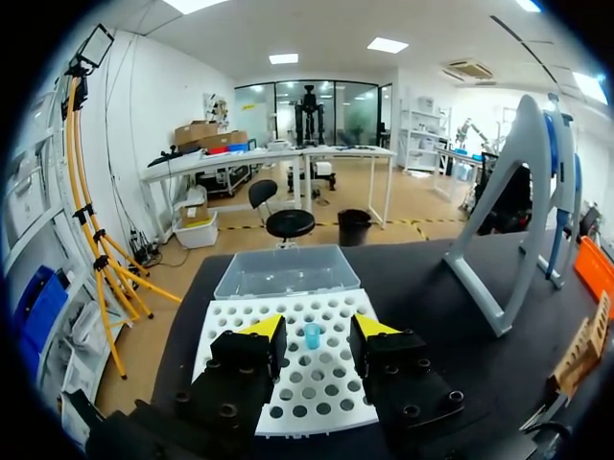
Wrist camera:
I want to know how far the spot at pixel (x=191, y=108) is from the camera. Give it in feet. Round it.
~8 ft
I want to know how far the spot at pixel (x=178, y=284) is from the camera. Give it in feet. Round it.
~4 ft
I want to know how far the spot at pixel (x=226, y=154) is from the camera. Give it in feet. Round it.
~5 ft
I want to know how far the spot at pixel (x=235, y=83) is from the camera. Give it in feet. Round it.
~13 ft
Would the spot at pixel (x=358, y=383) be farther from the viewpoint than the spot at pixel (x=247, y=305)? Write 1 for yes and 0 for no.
0
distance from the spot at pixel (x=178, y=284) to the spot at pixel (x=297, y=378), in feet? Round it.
~5 ft
